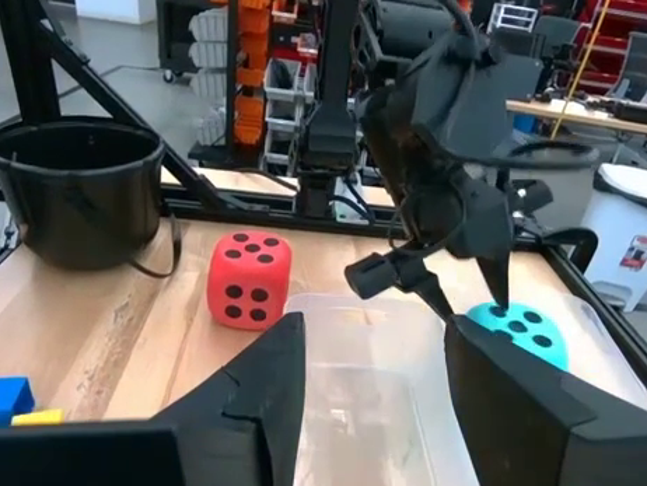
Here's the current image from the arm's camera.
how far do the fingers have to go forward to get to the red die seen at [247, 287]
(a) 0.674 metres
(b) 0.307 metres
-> b
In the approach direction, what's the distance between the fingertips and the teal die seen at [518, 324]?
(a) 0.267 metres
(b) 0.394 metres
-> a
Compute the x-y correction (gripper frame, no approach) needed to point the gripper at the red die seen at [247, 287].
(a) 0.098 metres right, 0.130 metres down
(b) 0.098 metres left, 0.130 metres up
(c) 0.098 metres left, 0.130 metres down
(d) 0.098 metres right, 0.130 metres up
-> c
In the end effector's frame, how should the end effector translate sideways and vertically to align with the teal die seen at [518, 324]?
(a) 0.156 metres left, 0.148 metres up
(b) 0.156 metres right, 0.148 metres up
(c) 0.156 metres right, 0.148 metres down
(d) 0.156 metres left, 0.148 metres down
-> c
